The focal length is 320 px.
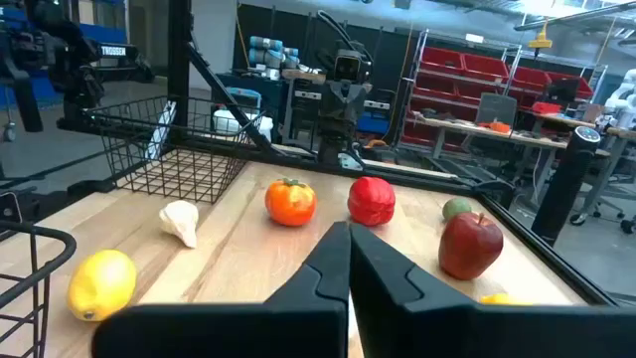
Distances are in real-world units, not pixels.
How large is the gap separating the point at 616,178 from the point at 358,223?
3980mm

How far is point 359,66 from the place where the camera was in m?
0.573

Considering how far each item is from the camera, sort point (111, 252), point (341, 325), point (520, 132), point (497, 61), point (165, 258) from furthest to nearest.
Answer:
point (497, 61)
point (520, 132)
point (165, 258)
point (111, 252)
point (341, 325)

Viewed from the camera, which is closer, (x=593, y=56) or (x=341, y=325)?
(x=341, y=325)

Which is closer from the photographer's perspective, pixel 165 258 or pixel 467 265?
pixel 165 258

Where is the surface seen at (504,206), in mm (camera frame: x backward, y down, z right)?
(-772, 63, 445)

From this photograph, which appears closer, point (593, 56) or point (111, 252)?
point (111, 252)

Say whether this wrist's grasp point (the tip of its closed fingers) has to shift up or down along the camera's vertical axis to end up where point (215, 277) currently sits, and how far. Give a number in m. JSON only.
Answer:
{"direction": "down", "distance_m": 0.090}

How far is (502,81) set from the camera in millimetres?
3836

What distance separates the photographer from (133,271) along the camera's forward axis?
0.978ft

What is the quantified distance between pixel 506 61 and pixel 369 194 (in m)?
4.342

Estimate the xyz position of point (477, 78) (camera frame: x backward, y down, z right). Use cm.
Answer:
(-382.8, -122.3, 188.6)

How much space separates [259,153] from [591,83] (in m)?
4.902

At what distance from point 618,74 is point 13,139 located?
650.0cm

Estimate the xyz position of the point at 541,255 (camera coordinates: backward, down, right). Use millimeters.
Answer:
(-532, 125, 369)

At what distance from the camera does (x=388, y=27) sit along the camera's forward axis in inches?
149.35

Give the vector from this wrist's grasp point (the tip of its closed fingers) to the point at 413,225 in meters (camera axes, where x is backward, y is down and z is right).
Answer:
(-0.461, 0.061, 0.156)

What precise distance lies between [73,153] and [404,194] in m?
3.191

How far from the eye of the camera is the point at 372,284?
75 millimetres

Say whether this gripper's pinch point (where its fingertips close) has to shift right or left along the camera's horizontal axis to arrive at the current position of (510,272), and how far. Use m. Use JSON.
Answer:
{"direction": "right", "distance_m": 0.270}

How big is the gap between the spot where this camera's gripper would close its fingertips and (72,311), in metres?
0.274

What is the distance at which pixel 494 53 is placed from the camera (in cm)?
388.5

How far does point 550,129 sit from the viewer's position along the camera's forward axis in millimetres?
3590

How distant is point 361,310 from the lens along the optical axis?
0.277 ft

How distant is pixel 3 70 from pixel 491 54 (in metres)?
4.477

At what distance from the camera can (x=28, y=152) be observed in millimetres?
2678

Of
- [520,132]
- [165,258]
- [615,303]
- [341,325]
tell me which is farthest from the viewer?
[520,132]
